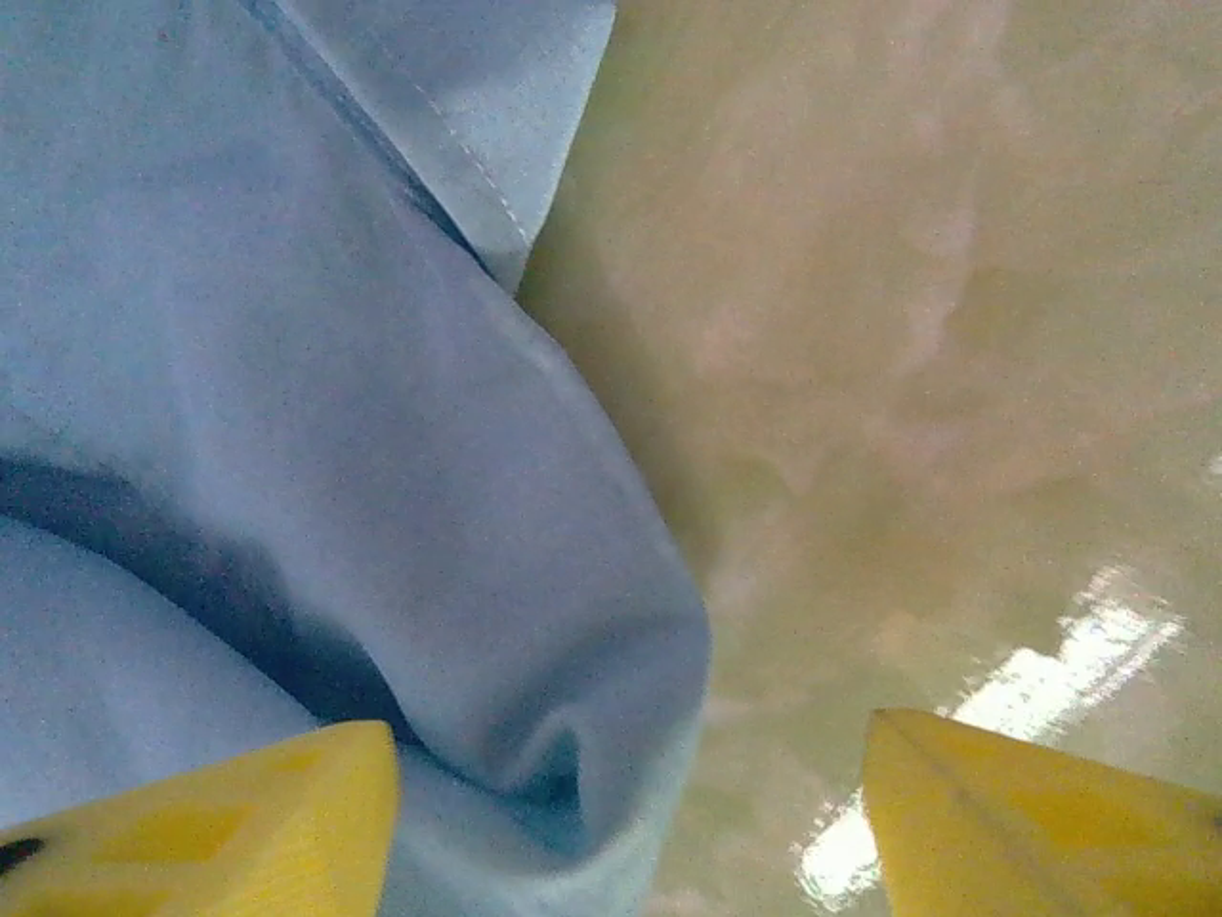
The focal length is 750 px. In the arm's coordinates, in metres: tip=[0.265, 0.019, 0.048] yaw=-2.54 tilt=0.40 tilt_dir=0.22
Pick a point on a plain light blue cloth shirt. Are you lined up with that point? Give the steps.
Plain light blue cloth shirt: pixel (316, 488)
Spot straight below the gripper: (675, 673)
Offset right in the image ≈ -0.060 m
Offset up in the image ≈ 0.024 m
Image right, in the arm's axes = (cos(yaw), sin(yaw)) = (cos(-2.54), sin(-2.54)) = (-0.824, -0.566)
Image up, in the arm's axes = (-sin(yaw), cos(yaw)) = (0.566, -0.824)
Move = offset right × image right + offset up × image up = -0.060 × (-0.824, -0.566) + 0.024 × (0.566, -0.824) = (0.063, 0.014) m
Target = tip + move = (0.265, 0.019) + (0.063, 0.014) = (0.328, 0.033) m
Distance to move = √(0.063² + 0.014²) = 0.065 m
Lined up (within 0.02 m)? 0.065 ≥ 0.02, so no
